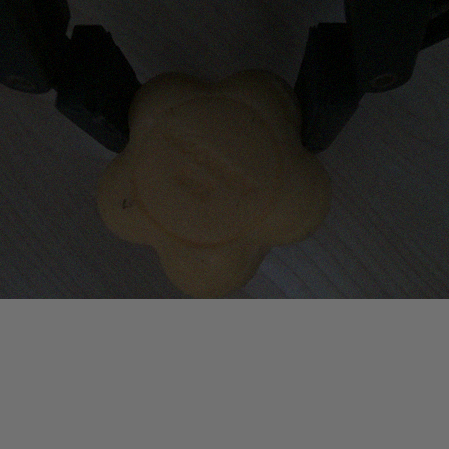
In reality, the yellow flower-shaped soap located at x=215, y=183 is 5.6 cm wide.
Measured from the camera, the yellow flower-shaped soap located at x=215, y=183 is 6.6 cm away.
